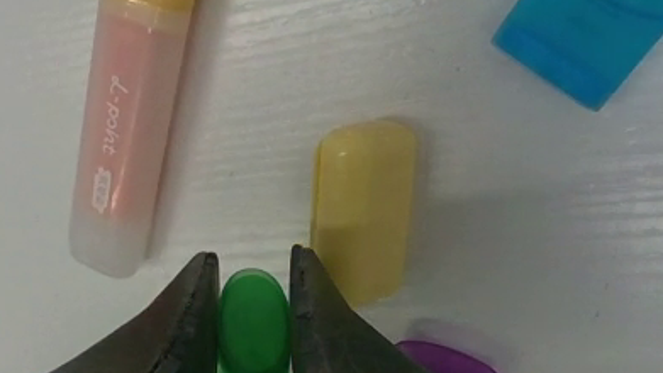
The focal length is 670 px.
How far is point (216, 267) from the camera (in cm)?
13.3
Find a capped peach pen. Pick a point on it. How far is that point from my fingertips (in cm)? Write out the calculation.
Where the fingertips would meet: at (256, 266), depth ≈ 14.9 cm
Capped peach pen: at (143, 41), depth ≈ 15.8 cm
Forward = object depth − fingertip depth = 15.8 − 14.9 = 0.9 cm
Right of the fingertips ≈ -2.7 cm
Down from the fingertips ≈ -5.2 cm
Distance = √(forward² + right² + down²) = √(0.9² + (-2.7)² + (-5.2)²) = 5.9 cm
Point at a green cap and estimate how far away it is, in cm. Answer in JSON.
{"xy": [255, 336], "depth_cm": 13.0}
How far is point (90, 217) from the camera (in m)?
0.182
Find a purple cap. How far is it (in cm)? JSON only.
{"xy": [450, 365], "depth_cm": 16.0}
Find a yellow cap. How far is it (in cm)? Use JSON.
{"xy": [365, 209], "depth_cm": 14.4}
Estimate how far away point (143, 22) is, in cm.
15.6
